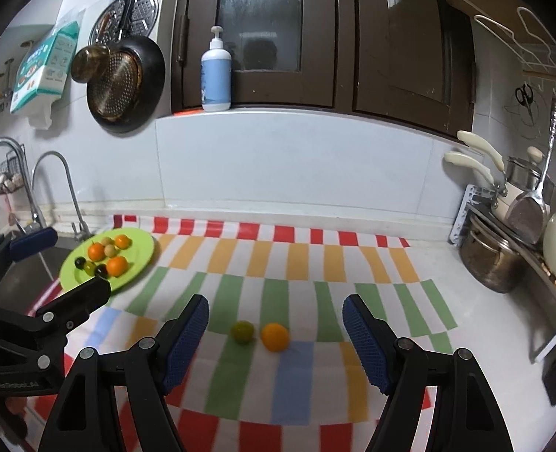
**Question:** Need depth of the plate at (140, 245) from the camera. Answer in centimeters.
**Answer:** 39.5 centimeters.

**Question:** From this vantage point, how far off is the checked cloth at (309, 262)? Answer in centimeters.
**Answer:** 39.8 centimeters.

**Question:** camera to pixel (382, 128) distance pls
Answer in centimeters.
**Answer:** 38.5 centimeters.

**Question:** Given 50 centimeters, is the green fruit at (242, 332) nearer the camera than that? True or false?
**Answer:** True.

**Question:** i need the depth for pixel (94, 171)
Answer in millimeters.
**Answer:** 441 millimeters.

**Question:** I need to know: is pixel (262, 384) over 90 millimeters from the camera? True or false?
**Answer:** True.

